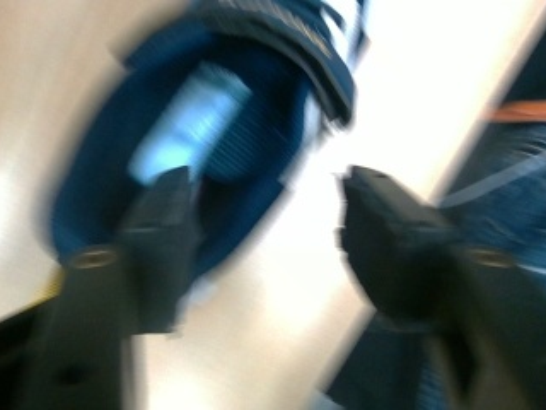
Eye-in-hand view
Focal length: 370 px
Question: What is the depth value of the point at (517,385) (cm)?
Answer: 5.2 cm

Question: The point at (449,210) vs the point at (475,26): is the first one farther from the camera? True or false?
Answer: True

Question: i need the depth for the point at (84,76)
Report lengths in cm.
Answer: 18.7 cm

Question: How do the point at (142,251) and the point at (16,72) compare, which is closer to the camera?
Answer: The point at (142,251)

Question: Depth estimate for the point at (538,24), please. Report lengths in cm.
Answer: 24.0 cm

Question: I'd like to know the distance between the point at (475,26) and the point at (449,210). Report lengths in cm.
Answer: 14.2 cm

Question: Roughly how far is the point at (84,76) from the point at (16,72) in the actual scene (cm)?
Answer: 3.4 cm

